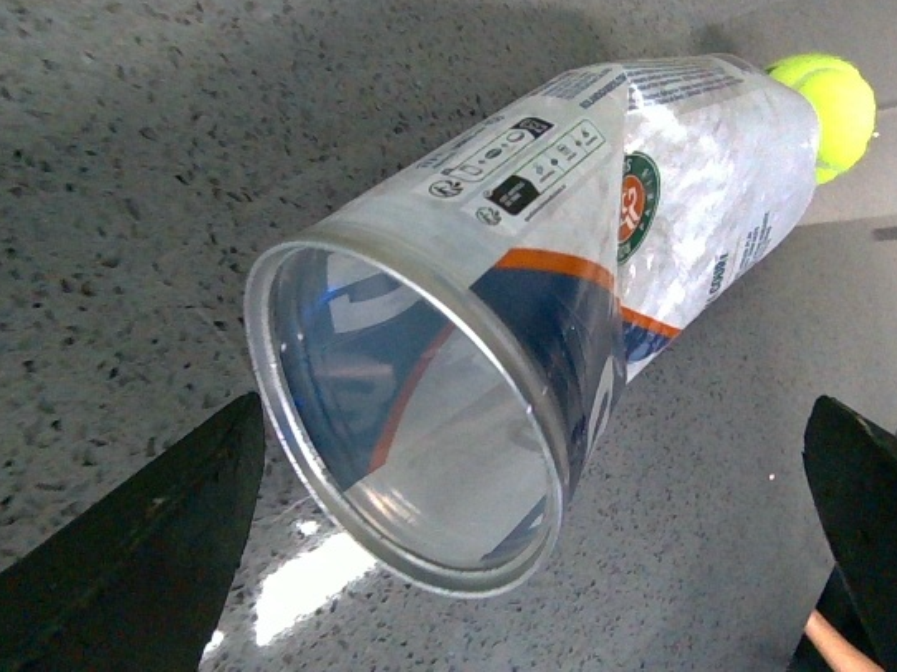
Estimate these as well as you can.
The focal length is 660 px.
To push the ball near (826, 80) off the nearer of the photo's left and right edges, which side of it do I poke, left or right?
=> left
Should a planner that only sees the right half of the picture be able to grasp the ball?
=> yes
